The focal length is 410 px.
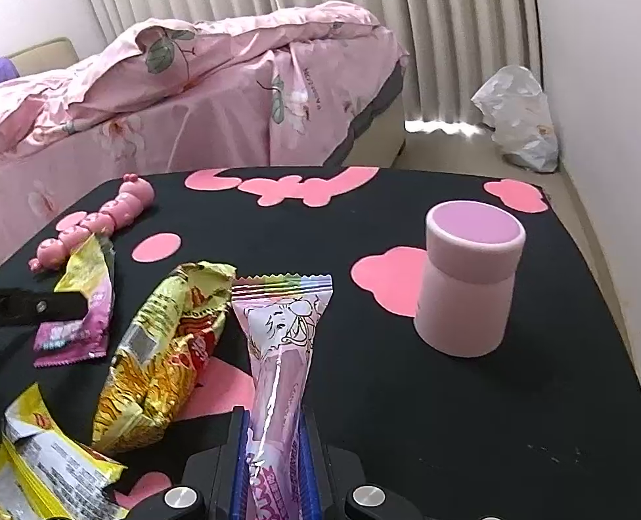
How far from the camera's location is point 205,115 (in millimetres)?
523

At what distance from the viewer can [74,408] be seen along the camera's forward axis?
178 mm

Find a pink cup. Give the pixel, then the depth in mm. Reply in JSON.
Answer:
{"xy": [470, 279], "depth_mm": 178}

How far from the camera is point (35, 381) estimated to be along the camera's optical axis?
0.640 ft

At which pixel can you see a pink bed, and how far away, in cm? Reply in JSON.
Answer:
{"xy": [171, 88], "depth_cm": 50.8}

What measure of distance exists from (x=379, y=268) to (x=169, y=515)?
0.732ft

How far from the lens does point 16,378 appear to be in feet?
0.646

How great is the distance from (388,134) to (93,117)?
1117mm

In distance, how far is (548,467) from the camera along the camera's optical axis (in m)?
0.139

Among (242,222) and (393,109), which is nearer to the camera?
(242,222)

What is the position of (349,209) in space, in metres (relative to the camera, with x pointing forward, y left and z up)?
(0.347, -0.025, 0.043)

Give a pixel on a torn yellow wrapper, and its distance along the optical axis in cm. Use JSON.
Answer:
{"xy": [46, 482], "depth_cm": 10.7}

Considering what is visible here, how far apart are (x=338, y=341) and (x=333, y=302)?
1.33 inches

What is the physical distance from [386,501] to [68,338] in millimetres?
225

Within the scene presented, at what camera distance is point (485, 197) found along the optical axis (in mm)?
360

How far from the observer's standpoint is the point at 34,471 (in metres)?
0.111

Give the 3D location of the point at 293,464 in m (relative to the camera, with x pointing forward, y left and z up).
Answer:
(0.099, 0.006, -0.055)

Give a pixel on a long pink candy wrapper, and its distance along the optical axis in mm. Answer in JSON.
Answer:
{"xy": [280, 390], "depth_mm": 110}

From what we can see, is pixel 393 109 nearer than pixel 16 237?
No

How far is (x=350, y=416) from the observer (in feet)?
0.569

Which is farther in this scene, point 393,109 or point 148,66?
point 393,109
